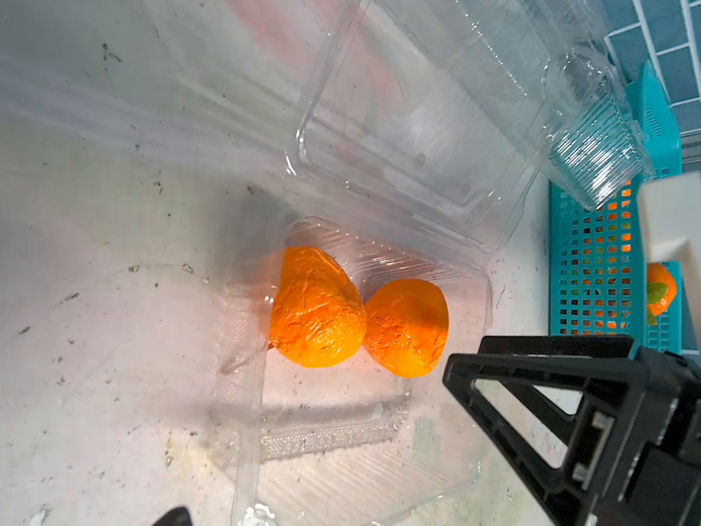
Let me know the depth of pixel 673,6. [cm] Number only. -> 43.1
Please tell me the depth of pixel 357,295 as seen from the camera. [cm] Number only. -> 20.2
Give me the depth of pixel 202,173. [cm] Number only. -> 19.6
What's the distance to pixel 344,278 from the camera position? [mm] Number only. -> 200
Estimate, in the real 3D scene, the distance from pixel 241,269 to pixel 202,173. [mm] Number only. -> 45
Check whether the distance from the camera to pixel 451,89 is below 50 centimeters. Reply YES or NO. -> YES.
